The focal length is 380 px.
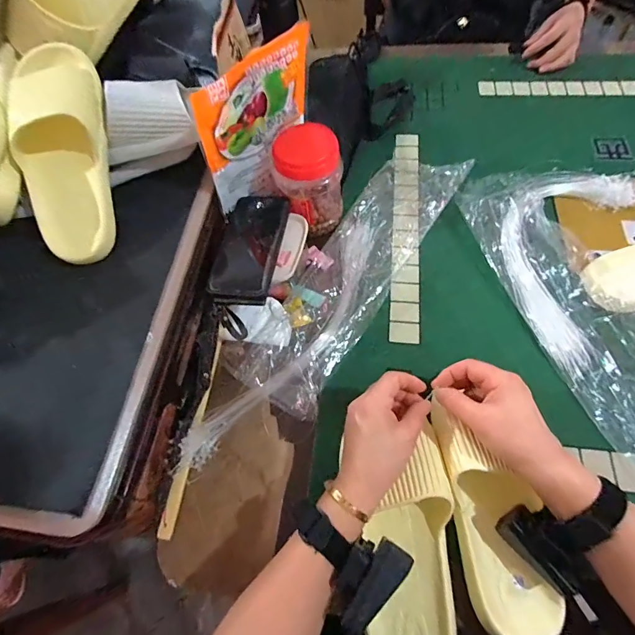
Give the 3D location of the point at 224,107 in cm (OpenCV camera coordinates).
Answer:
(-10.5, -23.7, 43.4)

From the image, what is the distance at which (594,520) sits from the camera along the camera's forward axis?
0.303m

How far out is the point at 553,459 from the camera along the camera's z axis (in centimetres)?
33.1

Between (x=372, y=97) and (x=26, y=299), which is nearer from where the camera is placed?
(x=26, y=299)

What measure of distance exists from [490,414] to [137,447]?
0.344 m

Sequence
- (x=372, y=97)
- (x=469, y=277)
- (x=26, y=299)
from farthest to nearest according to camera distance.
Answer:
(x=372, y=97) > (x=469, y=277) > (x=26, y=299)

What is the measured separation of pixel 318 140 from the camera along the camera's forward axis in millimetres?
502

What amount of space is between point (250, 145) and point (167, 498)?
0.442 meters

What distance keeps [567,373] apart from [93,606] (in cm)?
116.9

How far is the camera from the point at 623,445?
1.375 ft

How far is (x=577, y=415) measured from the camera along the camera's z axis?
0.447m

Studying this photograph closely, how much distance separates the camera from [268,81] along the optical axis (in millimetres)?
458

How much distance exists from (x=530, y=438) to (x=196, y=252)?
41.1 cm

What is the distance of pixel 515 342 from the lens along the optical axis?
1.606 feet

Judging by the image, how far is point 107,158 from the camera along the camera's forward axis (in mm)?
457

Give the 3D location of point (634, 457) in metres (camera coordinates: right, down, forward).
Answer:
(0.341, 0.150, 0.413)

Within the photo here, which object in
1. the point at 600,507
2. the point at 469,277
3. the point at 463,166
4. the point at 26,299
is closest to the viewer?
the point at 600,507

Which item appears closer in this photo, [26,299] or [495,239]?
[26,299]

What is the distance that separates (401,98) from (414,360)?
19.78 inches

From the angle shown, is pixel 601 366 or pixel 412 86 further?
pixel 412 86

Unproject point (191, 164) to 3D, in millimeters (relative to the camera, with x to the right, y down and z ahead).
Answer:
(-171, -208, 522)

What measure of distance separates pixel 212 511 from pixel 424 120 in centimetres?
70.8

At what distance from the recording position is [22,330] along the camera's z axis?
422 millimetres
